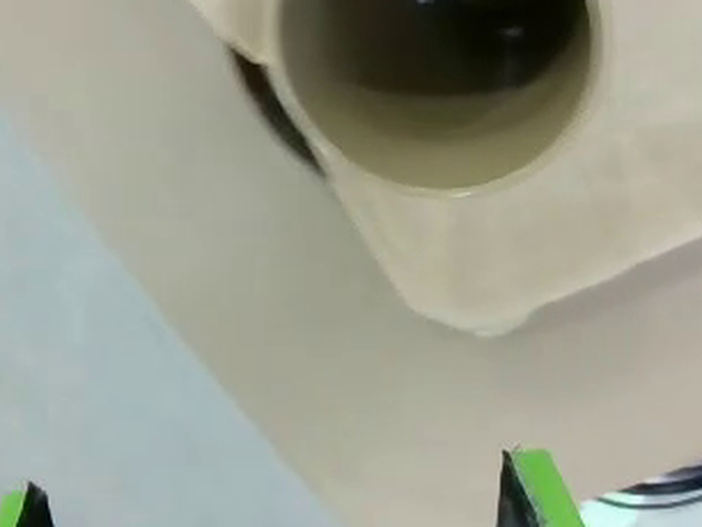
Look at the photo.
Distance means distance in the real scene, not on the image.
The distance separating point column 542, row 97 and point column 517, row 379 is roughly 0.24 m.
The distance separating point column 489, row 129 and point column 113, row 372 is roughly 1.60 m.
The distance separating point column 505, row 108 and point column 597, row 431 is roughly 0.26 m.
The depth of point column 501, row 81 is 0.29 m.
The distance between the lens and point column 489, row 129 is 0.25 m.
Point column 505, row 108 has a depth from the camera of 0.26 m.
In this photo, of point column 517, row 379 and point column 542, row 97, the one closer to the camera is point column 542, row 97.
